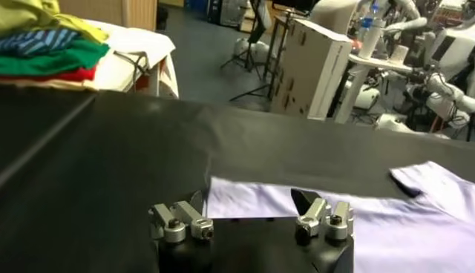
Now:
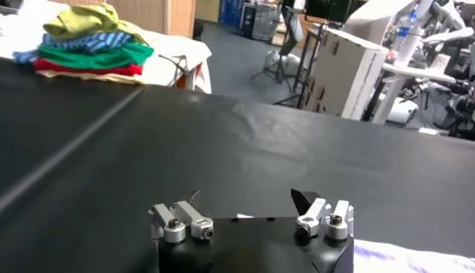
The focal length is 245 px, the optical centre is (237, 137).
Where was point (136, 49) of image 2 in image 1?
[85, 48]
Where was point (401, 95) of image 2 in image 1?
[365, 83]
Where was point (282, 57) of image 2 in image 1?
[251, 45]
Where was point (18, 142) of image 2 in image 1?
out of view
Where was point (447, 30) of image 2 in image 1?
[404, 19]
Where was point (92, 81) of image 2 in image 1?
[31, 89]
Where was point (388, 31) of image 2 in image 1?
[352, 19]
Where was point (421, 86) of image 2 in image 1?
[382, 74]
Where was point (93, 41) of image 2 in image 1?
[27, 41]
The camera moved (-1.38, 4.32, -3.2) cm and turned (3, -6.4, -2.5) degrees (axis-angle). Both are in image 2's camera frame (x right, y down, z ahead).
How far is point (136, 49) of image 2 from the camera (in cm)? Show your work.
Same point in image 1: (85, 48)
Lens distortion: small
Without the rotation = (85, 48) rotated by (-3, 6.4, 2.5) degrees = (126, 61)
Parallax in y = 61 - 49 = 12 px
Pixels from centre = 61 - 137 = -76 px
Depth = (focal length · move down - pixels from centre · move ahead) / parallax = (245 · 4.32 - (-76) · (-3.2)) / 12 = (1058.4 - 243.2) / 12 = 815.2 / 12 = 67.9 cm
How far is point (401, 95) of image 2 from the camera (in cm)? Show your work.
Same point in image 1: (365, 83)
Lens distortion: small
Without the rotation = (365, 83) rotated by (-3, 6.4, 2.5) degrees = (403, 100)
Parallax in y = 100 - 95 = 5 px, too small to triangulate
Estimated depth ≈ 203.7 cm
